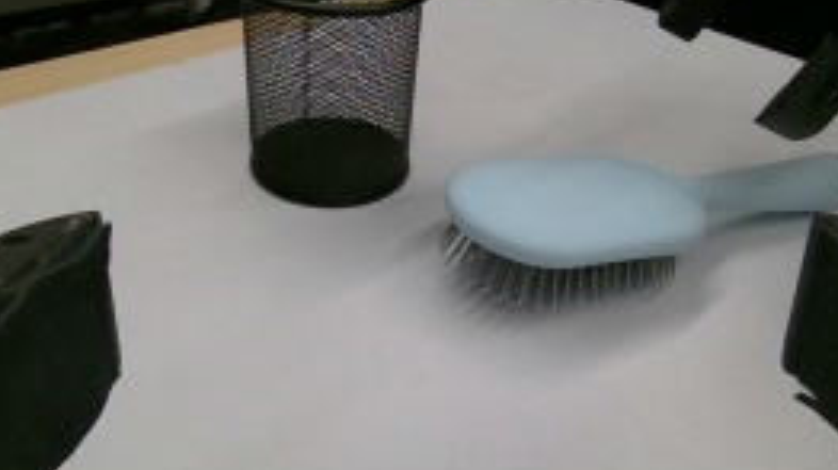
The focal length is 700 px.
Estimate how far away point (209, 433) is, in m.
0.231
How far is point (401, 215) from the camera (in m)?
0.338
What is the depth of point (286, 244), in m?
0.314
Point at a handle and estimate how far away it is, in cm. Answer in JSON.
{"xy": [807, 183], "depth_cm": 35.5}
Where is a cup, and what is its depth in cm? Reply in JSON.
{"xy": [353, 84], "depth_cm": 30.3}
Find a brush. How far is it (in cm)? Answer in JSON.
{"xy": [574, 228], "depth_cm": 27.3}
